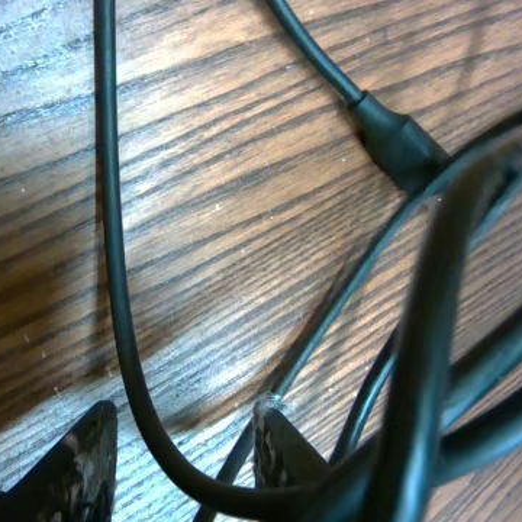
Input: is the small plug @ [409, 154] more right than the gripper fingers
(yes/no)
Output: Yes.
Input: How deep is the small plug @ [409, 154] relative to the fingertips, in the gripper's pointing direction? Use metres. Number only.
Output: 0.063
